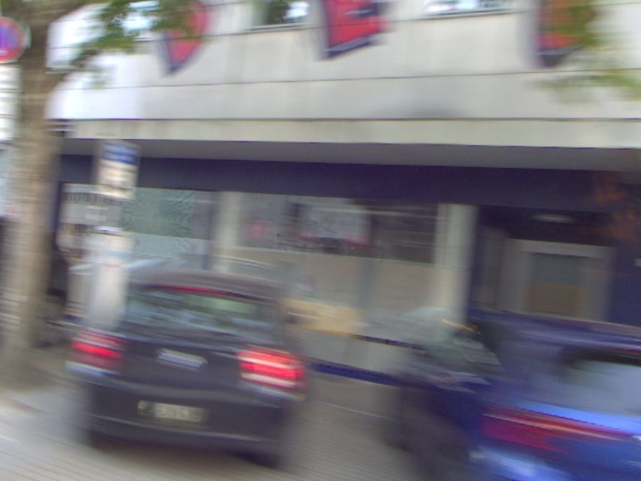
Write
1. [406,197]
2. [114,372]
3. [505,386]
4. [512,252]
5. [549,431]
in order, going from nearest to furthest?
[549,431]
[505,386]
[114,372]
[406,197]
[512,252]

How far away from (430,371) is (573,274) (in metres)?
6.18

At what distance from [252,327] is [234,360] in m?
0.32

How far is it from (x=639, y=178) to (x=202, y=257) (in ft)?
21.6

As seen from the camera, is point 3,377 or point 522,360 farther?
point 3,377

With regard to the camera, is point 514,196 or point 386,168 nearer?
point 514,196

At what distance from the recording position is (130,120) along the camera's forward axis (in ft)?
35.9

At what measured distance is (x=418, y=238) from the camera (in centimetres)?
1600

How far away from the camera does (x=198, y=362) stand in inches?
200

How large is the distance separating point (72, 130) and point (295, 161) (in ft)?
11.8

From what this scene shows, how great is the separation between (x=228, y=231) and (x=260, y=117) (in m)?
1.86

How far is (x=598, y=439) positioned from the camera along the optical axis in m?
3.94

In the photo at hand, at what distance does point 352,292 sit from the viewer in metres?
10.9

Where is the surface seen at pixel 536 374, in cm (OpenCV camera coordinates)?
(122, 74, 430)

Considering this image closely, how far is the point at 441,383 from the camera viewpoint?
535cm

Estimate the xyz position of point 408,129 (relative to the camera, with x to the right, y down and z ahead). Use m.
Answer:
(1.03, -1.27, 9.02)

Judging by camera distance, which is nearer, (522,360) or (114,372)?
(522,360)

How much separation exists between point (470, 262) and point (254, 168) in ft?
12.3

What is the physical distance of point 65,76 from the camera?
25.0ft

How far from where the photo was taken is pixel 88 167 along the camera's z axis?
13.4 metres

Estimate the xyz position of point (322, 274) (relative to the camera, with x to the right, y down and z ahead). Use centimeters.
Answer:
(2, 49, 1111)

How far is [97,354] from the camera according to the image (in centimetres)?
527

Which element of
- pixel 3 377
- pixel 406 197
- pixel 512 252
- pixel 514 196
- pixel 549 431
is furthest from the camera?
pixel 512 252
